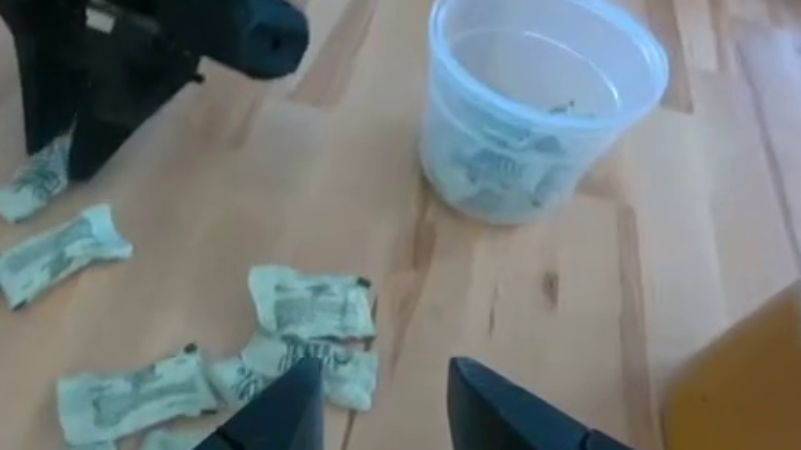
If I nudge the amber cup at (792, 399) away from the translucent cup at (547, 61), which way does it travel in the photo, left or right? right
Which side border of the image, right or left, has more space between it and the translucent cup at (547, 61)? left
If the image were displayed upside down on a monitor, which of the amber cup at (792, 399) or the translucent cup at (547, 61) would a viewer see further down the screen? the translucent cup
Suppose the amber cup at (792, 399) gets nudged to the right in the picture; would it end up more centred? no
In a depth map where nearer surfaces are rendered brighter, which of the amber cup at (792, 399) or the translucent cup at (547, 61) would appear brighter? the amber cup
